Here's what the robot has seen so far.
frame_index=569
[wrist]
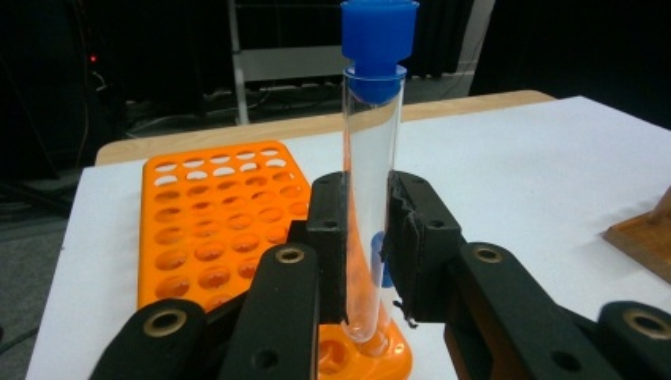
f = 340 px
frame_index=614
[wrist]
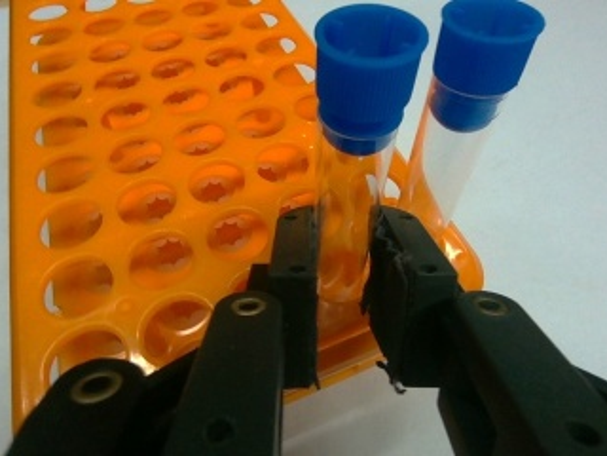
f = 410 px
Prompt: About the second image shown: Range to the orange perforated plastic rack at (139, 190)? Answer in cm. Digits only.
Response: 13.4

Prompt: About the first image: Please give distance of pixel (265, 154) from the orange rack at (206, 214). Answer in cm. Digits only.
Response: 9.7

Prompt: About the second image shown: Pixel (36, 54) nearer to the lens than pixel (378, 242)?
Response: no

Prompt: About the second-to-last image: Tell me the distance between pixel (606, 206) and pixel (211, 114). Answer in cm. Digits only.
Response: 191.8

